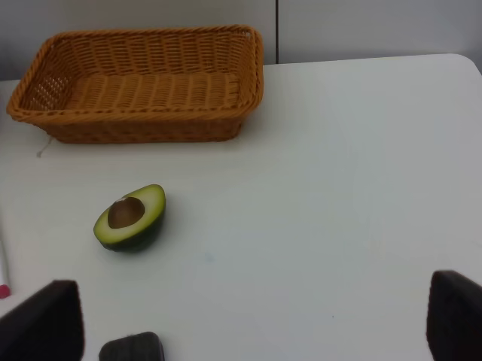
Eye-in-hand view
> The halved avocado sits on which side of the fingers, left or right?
Left.
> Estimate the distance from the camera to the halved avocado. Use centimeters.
43.3cm.
